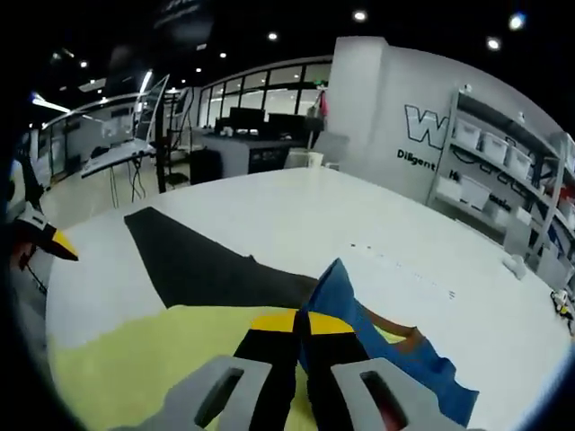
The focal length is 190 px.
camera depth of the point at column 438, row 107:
60 in
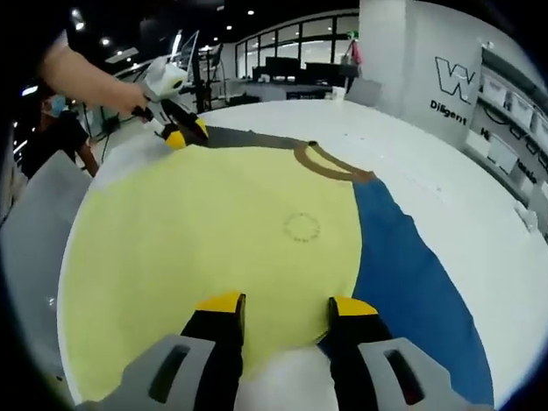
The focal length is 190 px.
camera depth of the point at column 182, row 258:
6 in
